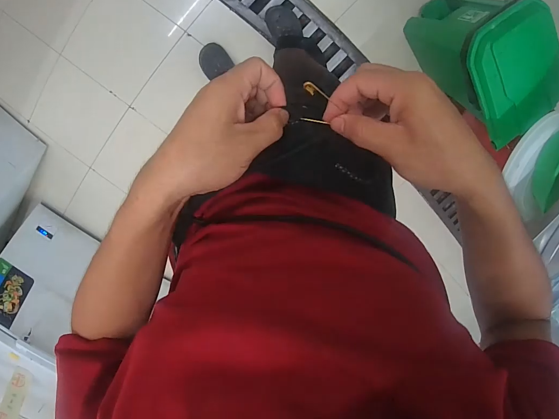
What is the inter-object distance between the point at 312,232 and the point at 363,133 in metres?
0.089

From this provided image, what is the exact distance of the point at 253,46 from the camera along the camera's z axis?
1111 millimetres

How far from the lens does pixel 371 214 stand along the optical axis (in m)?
0.318

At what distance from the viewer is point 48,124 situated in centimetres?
124.3

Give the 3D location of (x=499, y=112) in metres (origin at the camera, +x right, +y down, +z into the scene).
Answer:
(0.659, -0.258, 0.788)

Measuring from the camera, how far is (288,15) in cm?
106.5

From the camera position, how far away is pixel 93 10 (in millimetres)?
961

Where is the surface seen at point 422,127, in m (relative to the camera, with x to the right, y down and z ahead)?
(0.101, -0.054, 0.212)

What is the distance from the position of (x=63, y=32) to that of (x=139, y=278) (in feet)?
4.185

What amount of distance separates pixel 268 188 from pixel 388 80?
0.510 feet

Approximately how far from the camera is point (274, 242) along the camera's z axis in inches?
10.50

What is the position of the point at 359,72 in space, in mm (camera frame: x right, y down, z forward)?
(63, -101, 229)

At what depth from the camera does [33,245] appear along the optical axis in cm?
129.4

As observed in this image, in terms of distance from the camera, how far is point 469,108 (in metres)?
0.868

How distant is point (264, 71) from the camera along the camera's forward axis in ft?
0.856
